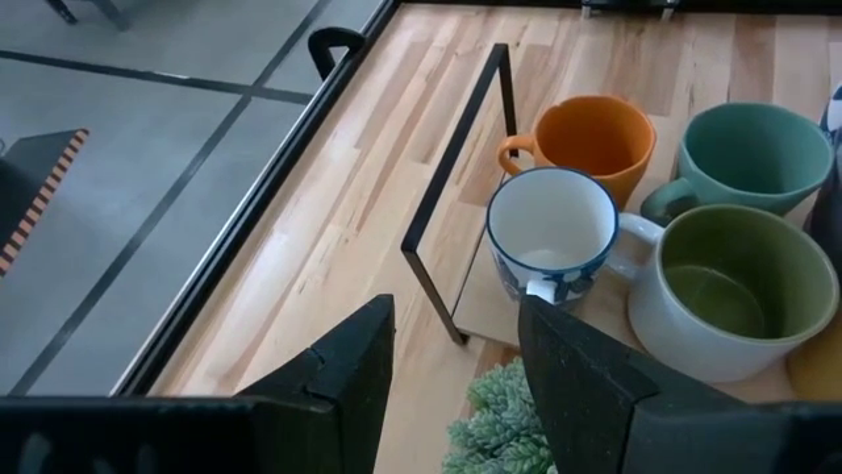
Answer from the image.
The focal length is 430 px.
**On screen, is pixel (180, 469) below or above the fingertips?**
below

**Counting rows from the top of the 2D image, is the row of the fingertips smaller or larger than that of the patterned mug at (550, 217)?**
larger

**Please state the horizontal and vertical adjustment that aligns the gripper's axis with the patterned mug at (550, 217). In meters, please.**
right: 0.079 meters, down: 0.032 meters

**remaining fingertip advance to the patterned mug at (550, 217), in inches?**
~7.6 inches

